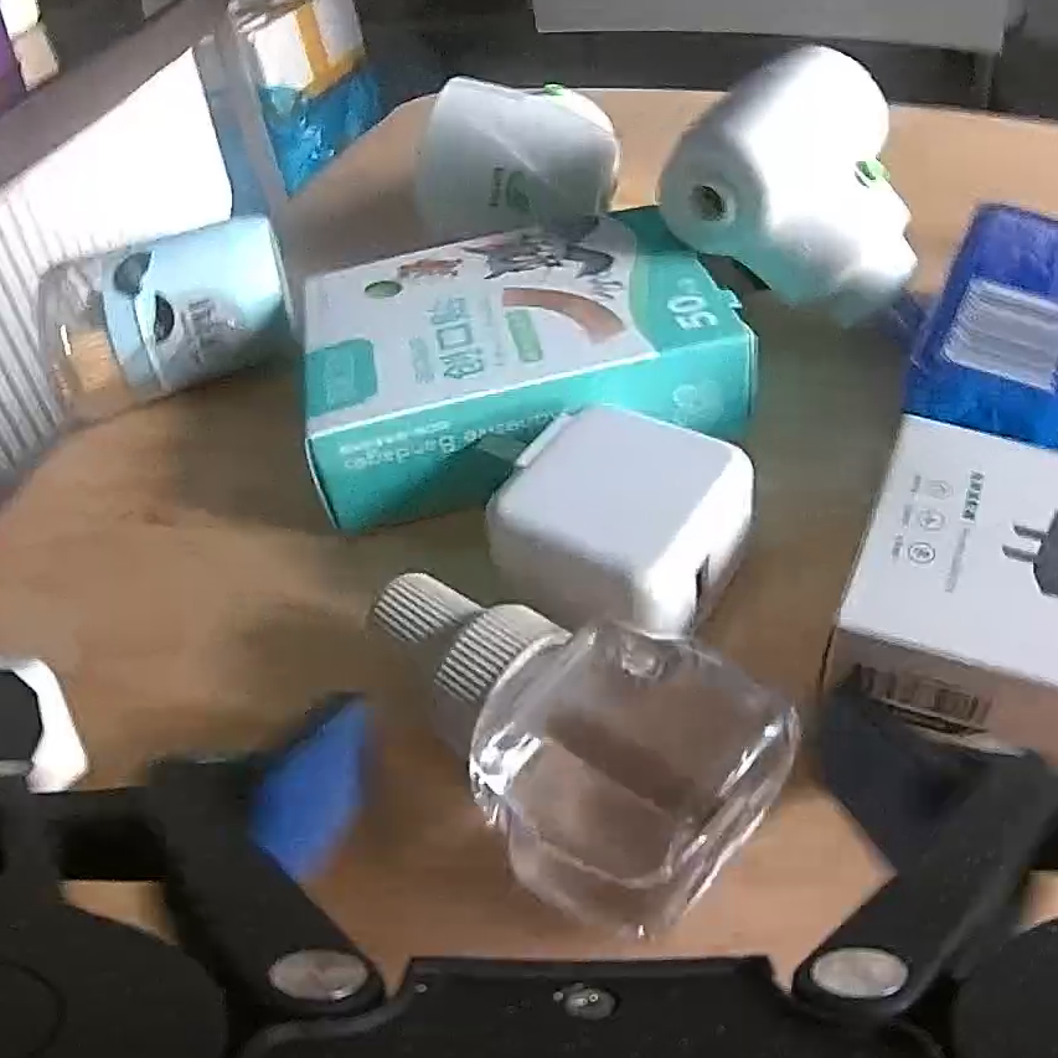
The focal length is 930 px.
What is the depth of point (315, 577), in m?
0.181
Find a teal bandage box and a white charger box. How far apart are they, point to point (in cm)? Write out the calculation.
Teal bandage box: pixel (442, 357), depth ≈ 18.4 cm
White charger box: pixel (1033, 598), depth ≈ 13.2 cm
Difference across the image ≈ 10.8 cm
Depth difference = 18.4 - 13.2 = 5.2 cm
Total distance = √(difference across the image² + depth difference²) = √(10.8² + 5.2²) = 12.0 cm
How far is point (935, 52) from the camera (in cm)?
124.7
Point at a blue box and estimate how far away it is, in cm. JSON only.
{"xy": [1048, 329], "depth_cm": 17.6}
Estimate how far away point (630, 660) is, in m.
0.131
